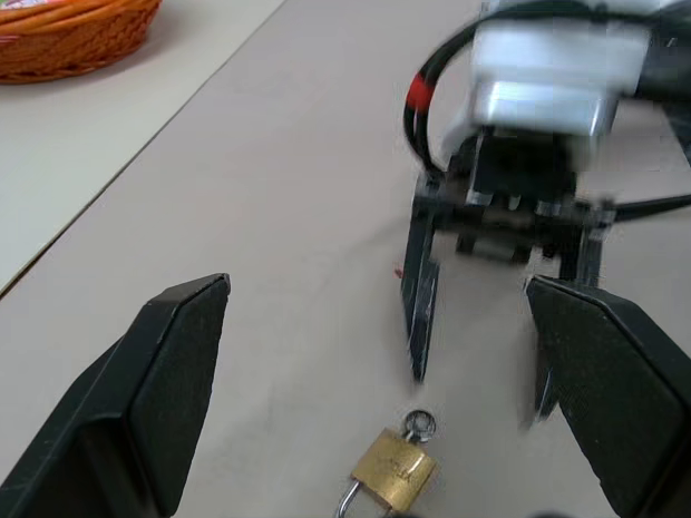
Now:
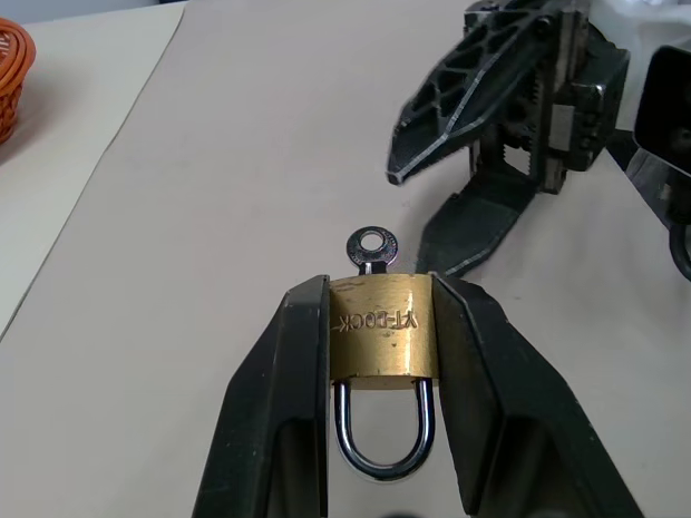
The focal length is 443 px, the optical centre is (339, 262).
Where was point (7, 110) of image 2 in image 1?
[141, 25]
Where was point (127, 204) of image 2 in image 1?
[216, 111]
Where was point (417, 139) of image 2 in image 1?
moved
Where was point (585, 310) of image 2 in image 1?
hidden
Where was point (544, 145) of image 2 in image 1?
moved
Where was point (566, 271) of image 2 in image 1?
hidden
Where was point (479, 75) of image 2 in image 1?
moved
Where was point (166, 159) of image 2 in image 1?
[256, 84]
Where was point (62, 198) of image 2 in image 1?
[167, 99]
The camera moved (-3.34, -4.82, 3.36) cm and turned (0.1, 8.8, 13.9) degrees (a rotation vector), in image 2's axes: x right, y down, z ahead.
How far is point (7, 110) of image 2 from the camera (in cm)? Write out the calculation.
Same point in image 1: (141, 25)
Lens distortion: too large to triangulate
Depth ≈ 37.0 cm
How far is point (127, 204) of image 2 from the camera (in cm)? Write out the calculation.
Same point in image 1: (216, 111)
Lens distortion: small
Corrected for the turn = (216, 111) rotated by (-0.1, -8.8, -13.9) degrees = (104, 147)
Parallax in y = 147 - 204 = -57 px
Pixels from centre = 147 - 262 = -115 px
Depth = (focal length · move down - pixels from centre · move ahead) / parallax = (443 · (-4.82) - (-115) · 3.36) / (-57) = (-2135.26 - (-386.4)) / (-57) = -1748.86 / (-57) = 30.7 cm
